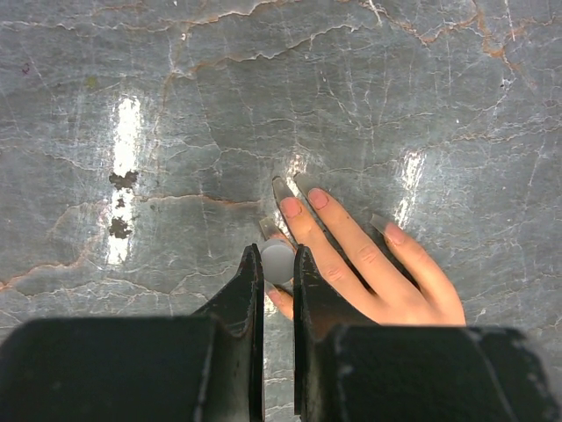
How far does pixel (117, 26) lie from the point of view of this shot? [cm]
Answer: 15.4 cm
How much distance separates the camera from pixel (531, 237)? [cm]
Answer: 25.3 cm
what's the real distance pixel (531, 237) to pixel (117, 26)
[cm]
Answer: 29.5 cm
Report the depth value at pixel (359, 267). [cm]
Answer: 19.6 cm
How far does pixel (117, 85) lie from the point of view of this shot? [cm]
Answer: 16.0 cm
